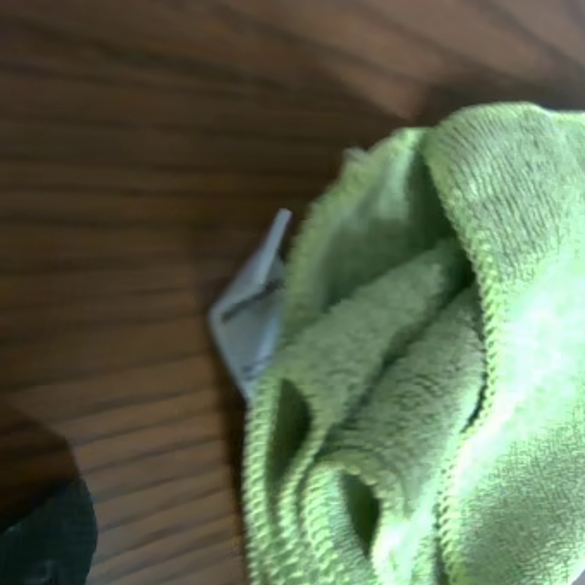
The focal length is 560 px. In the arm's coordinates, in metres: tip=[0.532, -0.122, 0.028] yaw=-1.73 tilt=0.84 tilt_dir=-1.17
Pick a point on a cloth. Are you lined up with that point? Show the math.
Cloth: pixel (513, 344)
Where the gripper would land if lowered straight down: (305, 493)
Error right in the image ≈ 0.052 m
Error up in the image ≈ 0.026 m
Image right, in the arm's axes = (cos(yaw), sin(yaw)) = (cos(-1.73), sin(-1.73)) = (-0.159, -0.987)
Image up, in the arm's axes = (-sin(yaw), cos(yaw)) = (0.987, -0.159)
Move = error right × image right + error up × image up = 0.052 × (-0.159, -0.987) + 0.026 × (0.987, -0.159) = (0.017, -0.055) m
New position = tip + move = (0.532, -0.122) + (0.017, -0.055) = (0.549, -0.177) m
Length of the move = √(0.017² + (-0.055)²) = 0.058 m
Lined up (within 0.02 m)? 0.058 ≥ 0.02, so no
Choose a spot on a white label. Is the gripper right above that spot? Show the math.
White label: pixel (250, 310)
Where the gripper would land if lowered straight down: (305, 493)
Error right in the image ≈ 0.005 m, ignoring height (the point only appears left of the landing spot because of the viewpoint)
Error up in the image ≈ 0.032 m
Image right, in the arm's axes = (cos(yaw), sin(yaw)) = (cos(-1.73), sin(-1.73)) = (-0.159, -0.987)
Image up, in the arm's axes = (-sin(yaw), cos(yaw)) = (0.987, -0.159)
Move = error right × image right + error up × image up = 0.005 × (-0.159, -0.987) + 0.032 × (0.987, -0.159) = (0.031, -0.010) m
New position = tip + move = (0.532, -0.122) + (0.031, -0.010) = (0.563, -0.132) m
Length of the move = √(0.031² + (-0.010)²) = 0.033 m
Lined up (within 0.02 m)? 0.033 ≥ 0.02, so no
